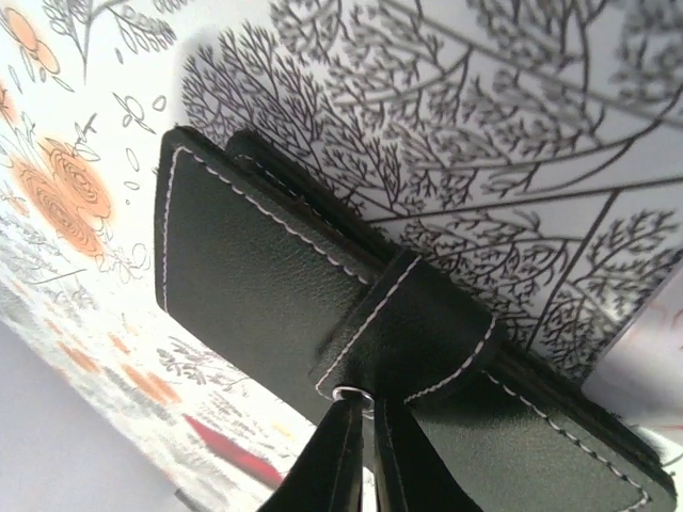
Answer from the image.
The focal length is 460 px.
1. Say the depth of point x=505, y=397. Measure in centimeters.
8 cm.
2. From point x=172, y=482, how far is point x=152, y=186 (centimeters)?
75 cm.
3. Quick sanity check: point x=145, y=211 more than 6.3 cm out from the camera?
Yes.
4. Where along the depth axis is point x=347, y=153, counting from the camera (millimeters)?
79 mm.
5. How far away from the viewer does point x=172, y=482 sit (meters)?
0.74 m.
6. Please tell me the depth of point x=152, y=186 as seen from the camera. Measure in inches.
5 in.
